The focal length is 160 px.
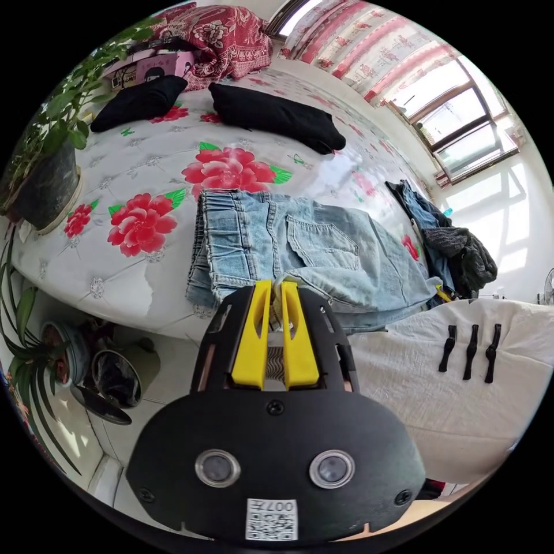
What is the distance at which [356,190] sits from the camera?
470 millimetres

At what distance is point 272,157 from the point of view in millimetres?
335

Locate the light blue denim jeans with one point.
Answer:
(300, 247)

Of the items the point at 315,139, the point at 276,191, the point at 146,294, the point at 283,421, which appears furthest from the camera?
the point at 315,139

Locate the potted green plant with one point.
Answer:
[46,144]

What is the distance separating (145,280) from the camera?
18.4cm

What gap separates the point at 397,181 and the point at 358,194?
71.4 cm

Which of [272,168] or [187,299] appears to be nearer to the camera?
[187,299]

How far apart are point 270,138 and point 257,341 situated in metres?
0.521

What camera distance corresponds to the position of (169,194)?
22.3cm

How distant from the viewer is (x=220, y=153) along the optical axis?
0.278 m

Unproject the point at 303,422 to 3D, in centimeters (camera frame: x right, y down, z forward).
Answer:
(0.8, 4.7, 4.1)

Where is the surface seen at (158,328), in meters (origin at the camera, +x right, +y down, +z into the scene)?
(-0.176, 0.068, 0.191)

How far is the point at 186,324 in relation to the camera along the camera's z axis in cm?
20.1

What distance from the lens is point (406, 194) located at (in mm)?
697

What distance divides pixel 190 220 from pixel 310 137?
46.4 cm

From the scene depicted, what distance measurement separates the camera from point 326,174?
0.414 meters

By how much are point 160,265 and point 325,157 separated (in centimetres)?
57.3

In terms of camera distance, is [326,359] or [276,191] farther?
[276,191]
